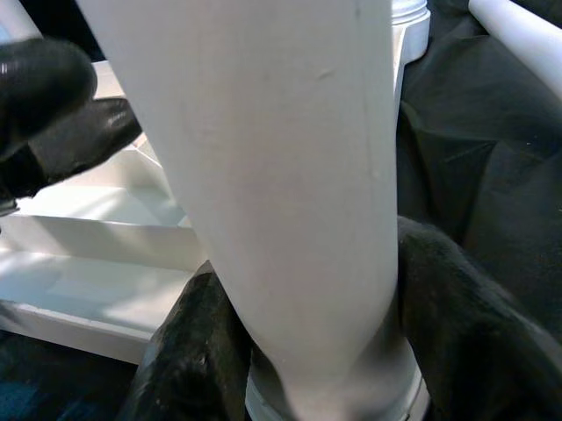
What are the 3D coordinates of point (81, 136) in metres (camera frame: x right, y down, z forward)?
(-0.083, -0.029, 0.146)

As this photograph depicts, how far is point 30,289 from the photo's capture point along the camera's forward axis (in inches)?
7.67

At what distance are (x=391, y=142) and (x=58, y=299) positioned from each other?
0.646 feet

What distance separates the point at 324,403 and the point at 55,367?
137 millimetres

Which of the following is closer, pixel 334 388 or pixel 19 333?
pixel 334 388

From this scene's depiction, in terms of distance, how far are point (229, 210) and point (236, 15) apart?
28mm

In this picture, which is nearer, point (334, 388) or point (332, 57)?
point (332, 57)

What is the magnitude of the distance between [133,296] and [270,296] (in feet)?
0.466

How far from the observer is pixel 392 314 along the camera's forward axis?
0.070 meters

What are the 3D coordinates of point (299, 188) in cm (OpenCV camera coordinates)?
(0.3, -0.3, 5.2)

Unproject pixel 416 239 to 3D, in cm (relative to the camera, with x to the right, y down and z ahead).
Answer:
(2.7, 0.6, 6.9)

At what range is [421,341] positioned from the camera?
64mm

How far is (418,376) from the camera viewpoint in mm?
82

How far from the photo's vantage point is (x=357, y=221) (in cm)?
5.6

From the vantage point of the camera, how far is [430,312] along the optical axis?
0.199 ft

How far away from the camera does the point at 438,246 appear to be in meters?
0.066

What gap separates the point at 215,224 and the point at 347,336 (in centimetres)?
3.3

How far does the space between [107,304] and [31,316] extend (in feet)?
0.103

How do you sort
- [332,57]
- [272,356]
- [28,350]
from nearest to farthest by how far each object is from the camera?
[332,57]
[272,356]
[28,350]

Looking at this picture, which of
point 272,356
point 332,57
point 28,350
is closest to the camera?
point 332,57

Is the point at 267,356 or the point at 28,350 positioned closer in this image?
the point at 267,356

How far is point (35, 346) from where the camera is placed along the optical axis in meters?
0.168

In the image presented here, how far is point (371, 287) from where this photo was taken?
0.205ft
